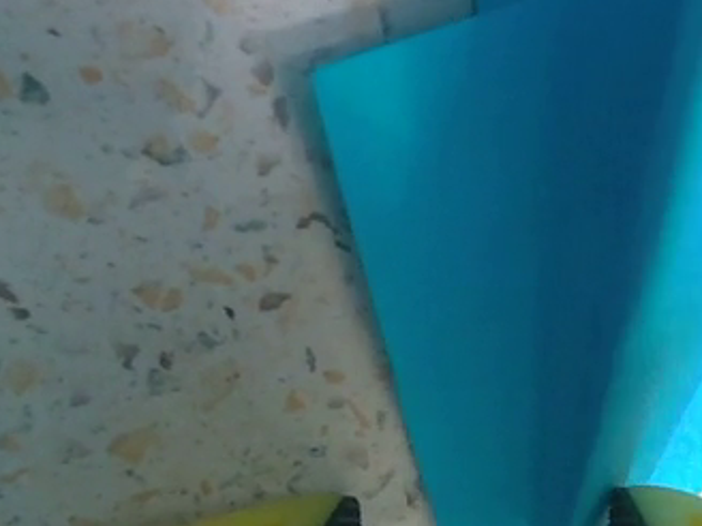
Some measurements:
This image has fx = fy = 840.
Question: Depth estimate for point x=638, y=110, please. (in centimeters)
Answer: The camera is 9.1 centimetres from point x=638, y=110.

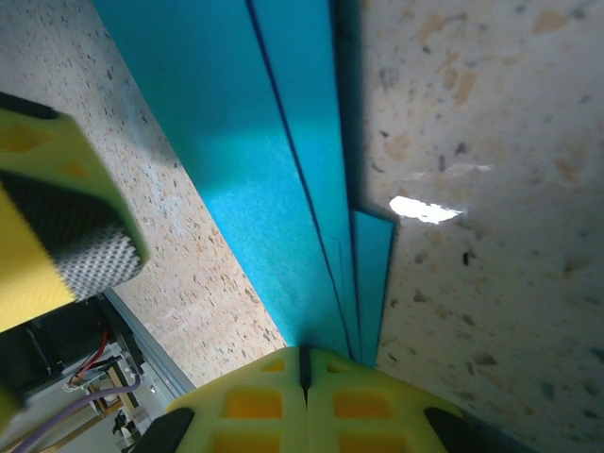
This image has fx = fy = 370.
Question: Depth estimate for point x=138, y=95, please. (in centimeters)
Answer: The camera is 11.4 centimetres from point x=138, y=95.

